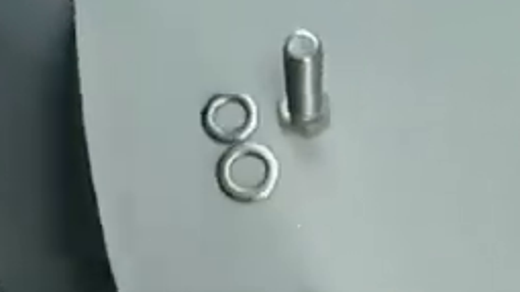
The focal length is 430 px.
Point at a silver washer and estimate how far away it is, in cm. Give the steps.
Pixel: (239, 192)
Endpoints: (217, 172), (278, 172)
Size in pixels = 278 − 217 = 61 px
Physical size ≈ 3.6 cm
Distance from the camera = focal length × physical size ÷ size in pixels = 430 × 3.6 ÷ 61 = 25.4 cm
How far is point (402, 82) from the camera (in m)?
0.274
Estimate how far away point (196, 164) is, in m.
0.261
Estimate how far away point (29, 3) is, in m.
0.302
